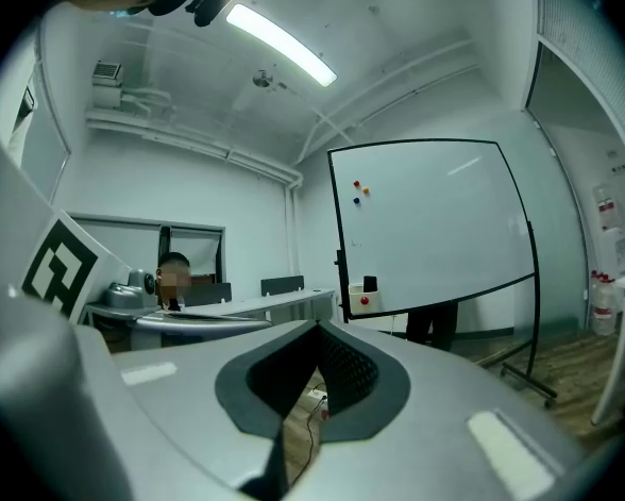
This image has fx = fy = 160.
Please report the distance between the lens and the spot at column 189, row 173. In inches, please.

Approximately 69.0 inches.

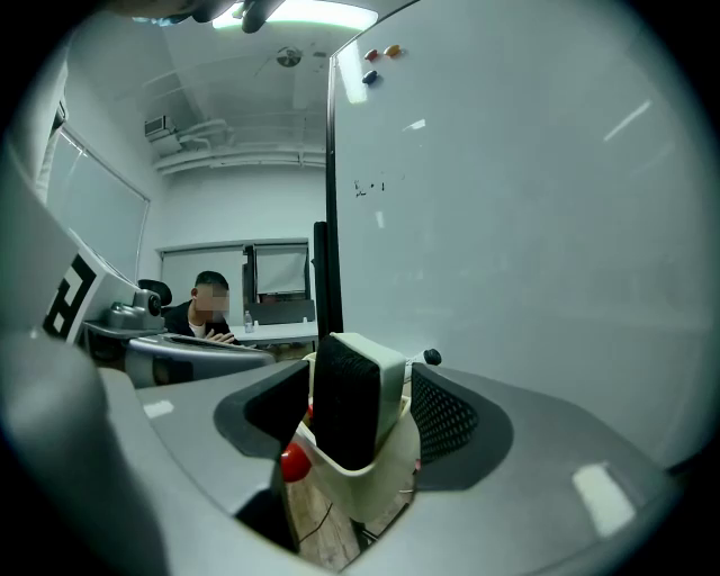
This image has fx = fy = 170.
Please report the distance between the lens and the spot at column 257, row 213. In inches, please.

Approximately 72.9 inches.

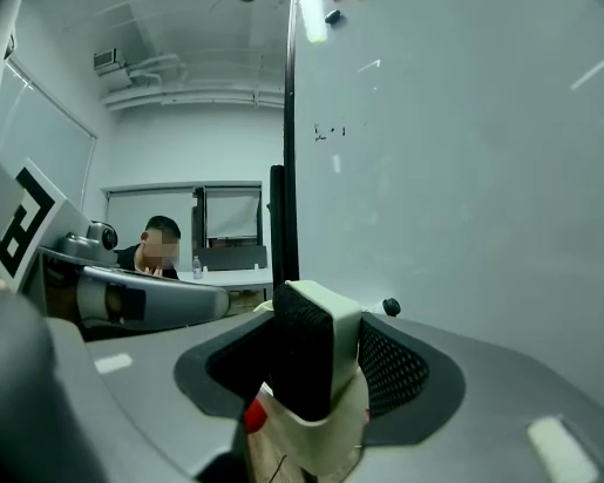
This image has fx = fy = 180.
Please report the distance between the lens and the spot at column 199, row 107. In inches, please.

Approximately 68.9 inches.

